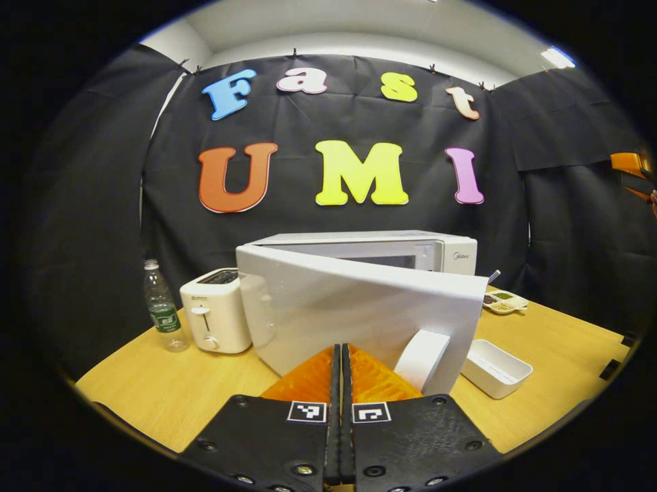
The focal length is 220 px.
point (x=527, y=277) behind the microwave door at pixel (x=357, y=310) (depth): 60 centimetres
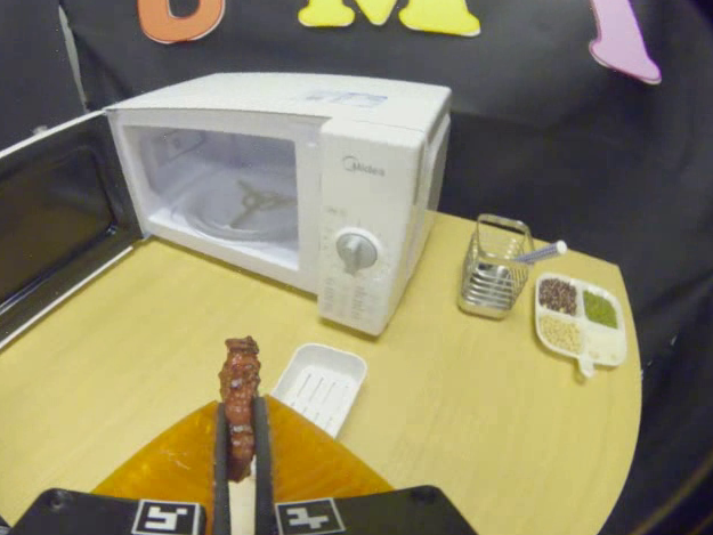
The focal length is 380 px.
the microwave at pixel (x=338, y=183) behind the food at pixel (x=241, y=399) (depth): 18 centimetres
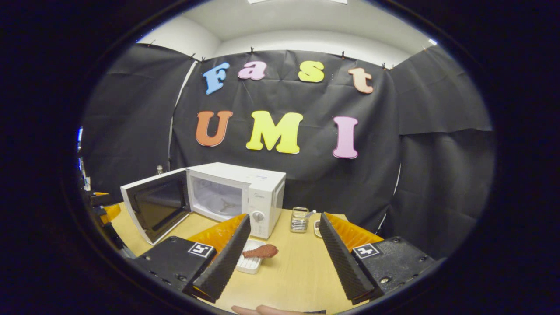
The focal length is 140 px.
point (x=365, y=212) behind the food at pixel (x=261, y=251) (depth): 46 centimetres
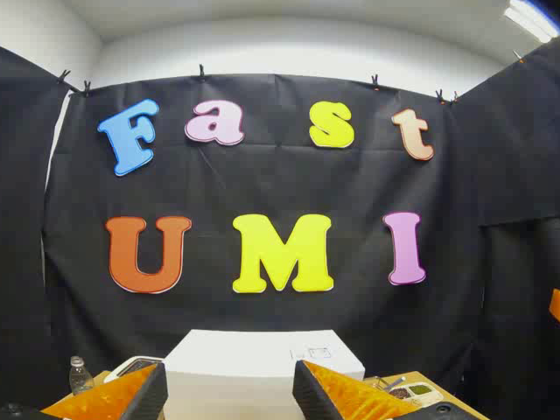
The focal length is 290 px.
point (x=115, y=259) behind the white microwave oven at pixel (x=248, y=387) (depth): 44 centimetres
